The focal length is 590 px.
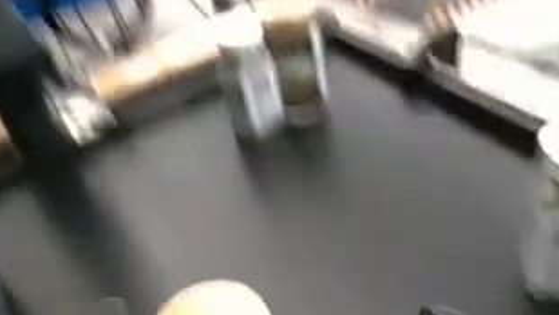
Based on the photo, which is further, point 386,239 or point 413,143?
point 413,143

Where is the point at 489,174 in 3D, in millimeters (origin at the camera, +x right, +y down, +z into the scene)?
(172, 16, 505)

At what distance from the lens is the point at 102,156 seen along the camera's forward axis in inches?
25.30

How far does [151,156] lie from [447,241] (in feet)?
1.06

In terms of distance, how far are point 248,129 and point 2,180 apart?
0.946 feet

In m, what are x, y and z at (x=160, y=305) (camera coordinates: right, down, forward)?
(-0.093, 0.115, 0.443)

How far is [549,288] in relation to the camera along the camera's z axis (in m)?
0.39

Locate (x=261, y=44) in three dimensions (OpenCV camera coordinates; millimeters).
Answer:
(-19, -108, 587)

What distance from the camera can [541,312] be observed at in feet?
1.27

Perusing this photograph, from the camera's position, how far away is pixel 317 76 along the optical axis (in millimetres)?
612

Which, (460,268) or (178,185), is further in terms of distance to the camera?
(178,185)

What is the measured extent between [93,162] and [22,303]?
20.2 centimetres

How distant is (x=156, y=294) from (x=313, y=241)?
0.13 m

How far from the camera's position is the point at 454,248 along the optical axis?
0.44 meters

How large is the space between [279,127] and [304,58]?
0.253 ft

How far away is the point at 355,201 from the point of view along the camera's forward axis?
50.8cm

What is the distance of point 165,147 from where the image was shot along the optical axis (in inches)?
24.93

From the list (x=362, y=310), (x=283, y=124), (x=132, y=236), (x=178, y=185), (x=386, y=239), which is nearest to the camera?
(x=362, y=310)

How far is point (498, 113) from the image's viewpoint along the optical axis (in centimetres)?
56.3

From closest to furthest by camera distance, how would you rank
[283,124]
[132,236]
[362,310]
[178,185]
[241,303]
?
[241,303] → [362,310] → [132,236] → [178,185] → [283,124]

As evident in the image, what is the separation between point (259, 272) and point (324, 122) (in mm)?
213

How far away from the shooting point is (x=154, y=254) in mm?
492

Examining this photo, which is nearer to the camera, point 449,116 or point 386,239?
point 386,239
